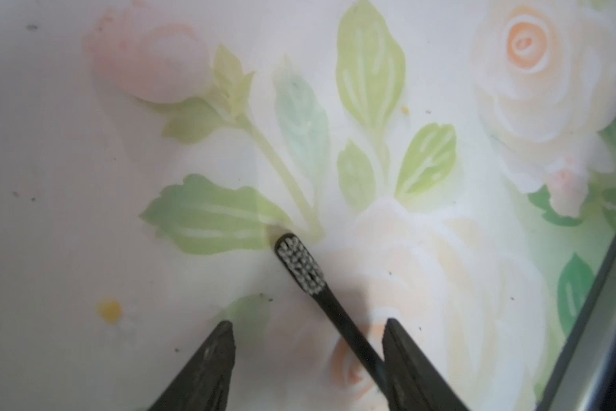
1. lateral/vertical alignment correction for the black toothbrush @ [291, 250]
left 0.3 inches, then up 0.8 inches
